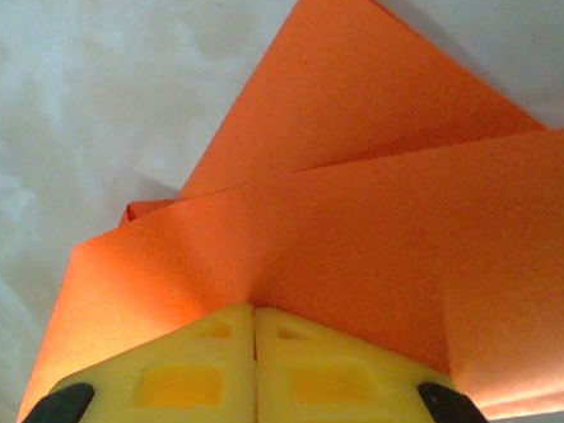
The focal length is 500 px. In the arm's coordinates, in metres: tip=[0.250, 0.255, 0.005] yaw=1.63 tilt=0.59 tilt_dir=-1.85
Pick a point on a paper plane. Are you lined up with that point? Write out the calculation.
Paper plane: at (396, 213)
Going straight down, the gripper lands at: (259, 331)
Offset right in the image ≈ 0.025 m
Offset up in the image ≈ 0.031 m
Image right, in the arm's axes = (cos(yaw), sin(yaw)) = (cos(1.63), sin(1.63)) = (-0.059, 0.998)
Image up, in the arm's axes = (-sin(yaw), cos(yaw)) = (-0.998, -0.059)
Move = offset right * image right + offset up * image up = 0.025 * (-0.059, 0.998) + 0.031 * (-0.998, -0.059) = (-0.032, 0.023) m
Goal = tip + move = (0.250, 0.255) + (-0.032, 0.023) = (0.218, 0.278) m
Length of the move = sqrt((-0.032)^2 + 0.023^2) = 0.039 m
Lined up (within 0.02 m)? 0.039 >= 0.02, so no
